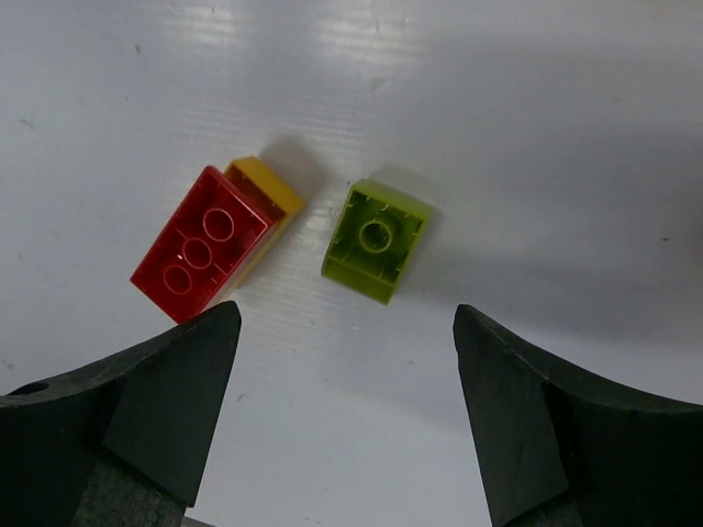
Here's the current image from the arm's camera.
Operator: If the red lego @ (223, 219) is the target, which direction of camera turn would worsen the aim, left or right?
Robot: right
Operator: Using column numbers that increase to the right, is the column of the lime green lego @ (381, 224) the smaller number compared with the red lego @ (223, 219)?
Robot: no
